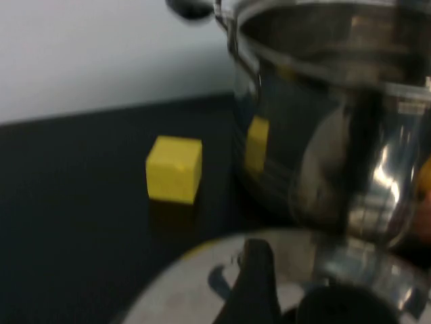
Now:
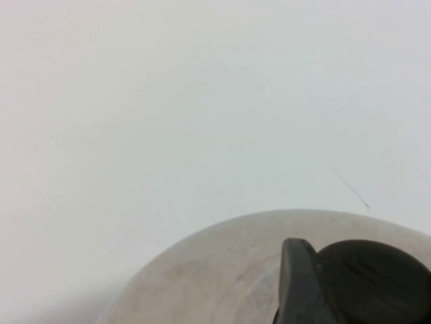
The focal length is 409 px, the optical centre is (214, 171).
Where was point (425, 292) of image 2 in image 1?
on the gripper
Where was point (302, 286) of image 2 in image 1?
on the gripper
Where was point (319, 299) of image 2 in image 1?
on the gripper
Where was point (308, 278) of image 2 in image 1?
on the gripper
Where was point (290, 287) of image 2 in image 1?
on the gripper
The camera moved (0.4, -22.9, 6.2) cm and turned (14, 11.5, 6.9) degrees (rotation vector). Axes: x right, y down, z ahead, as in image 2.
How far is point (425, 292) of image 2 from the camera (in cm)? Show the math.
Same point in image 1: it moves with the camera, so can't triangulate
Estimated depth ~ 11.0 cm
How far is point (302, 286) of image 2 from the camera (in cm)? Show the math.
Same point in image 1: it moves with the camera, so can't triangulate
Estimated depth ~ 8.5 cm
